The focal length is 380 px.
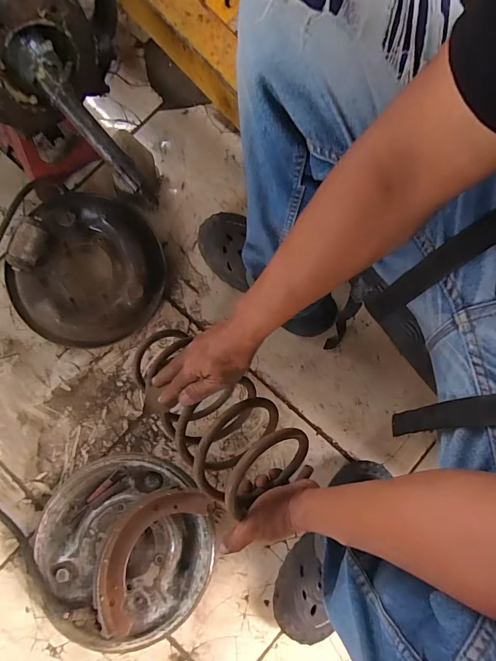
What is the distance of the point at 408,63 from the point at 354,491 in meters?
0.362

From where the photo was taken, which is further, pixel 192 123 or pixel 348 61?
pixel 192 123

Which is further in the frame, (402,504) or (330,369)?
(330,369)

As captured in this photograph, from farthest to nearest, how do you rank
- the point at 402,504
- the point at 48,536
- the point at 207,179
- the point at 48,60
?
1. the point at 207,179
2. the point at 48,536
3. the point at 48,60
4. the point at 402,504

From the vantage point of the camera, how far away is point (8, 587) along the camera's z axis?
0.584 meters

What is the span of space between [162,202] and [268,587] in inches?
27.84

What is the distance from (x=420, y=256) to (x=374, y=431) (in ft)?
1.260

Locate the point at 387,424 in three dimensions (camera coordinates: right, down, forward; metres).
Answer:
(0.243, 0.165, 0.641)

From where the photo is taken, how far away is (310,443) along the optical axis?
637mm

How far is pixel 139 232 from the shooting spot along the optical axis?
2.254 ft

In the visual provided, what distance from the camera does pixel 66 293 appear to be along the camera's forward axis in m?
0.676

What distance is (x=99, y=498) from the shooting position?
1.899ft

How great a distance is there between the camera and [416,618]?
307 millimetres

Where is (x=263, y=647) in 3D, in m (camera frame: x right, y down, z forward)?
(0.026, 0.510, 0.572)

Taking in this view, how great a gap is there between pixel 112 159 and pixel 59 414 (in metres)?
0.426

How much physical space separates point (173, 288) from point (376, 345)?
386mm

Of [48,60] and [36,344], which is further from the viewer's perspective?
[36,344]

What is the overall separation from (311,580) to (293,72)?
0.624 metres

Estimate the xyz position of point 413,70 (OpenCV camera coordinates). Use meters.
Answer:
(0.128, -0.201, 0.304)

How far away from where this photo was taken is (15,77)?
1.421 feet

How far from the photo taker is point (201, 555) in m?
0.565

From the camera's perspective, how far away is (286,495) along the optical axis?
0.402m

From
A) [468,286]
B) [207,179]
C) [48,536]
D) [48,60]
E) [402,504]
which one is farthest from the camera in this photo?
[207,179]
